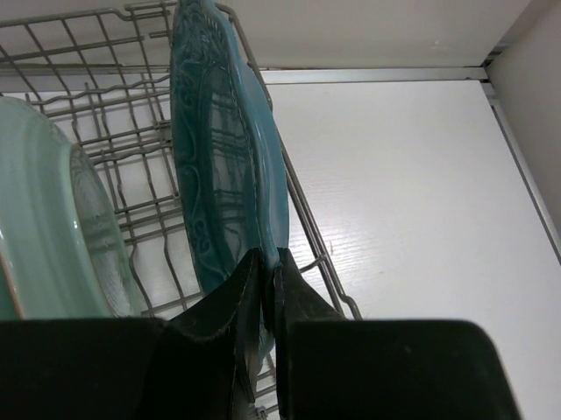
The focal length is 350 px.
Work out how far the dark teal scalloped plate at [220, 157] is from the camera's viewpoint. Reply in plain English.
About 17.4 centimetres.

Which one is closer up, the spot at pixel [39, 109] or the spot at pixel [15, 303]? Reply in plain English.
The nearer one is the spot at pixel [15, 303].

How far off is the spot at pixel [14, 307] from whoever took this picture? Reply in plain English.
Maybe 13.0 centimetres.

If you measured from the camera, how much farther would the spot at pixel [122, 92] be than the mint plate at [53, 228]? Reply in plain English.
by 23.4 centimetres

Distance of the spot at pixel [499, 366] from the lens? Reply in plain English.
About 3.2 centimetres from the camera.

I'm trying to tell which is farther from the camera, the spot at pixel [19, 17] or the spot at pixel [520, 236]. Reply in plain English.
The spot at pixel [520, 236] is more distant.

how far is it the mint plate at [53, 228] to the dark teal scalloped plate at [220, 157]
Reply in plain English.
Straight line: 8.0 centimetres.

